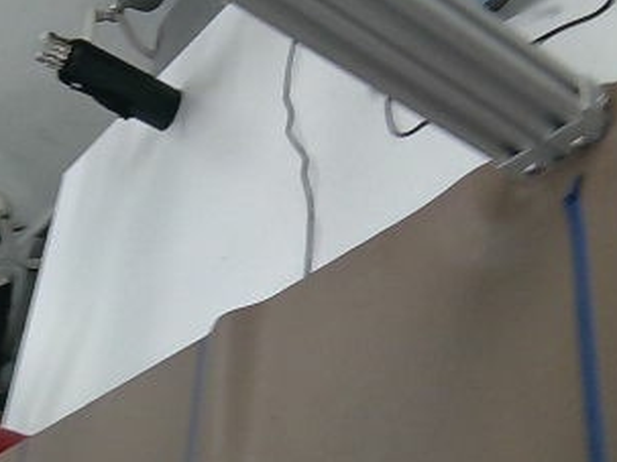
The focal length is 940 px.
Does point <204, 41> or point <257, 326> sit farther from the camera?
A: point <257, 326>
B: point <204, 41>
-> B
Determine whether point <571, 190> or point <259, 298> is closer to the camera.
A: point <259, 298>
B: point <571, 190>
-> B
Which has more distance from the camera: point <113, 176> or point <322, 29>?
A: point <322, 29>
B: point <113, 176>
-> B
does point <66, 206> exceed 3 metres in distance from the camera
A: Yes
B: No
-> B
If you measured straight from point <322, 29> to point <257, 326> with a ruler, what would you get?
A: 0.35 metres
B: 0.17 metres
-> A
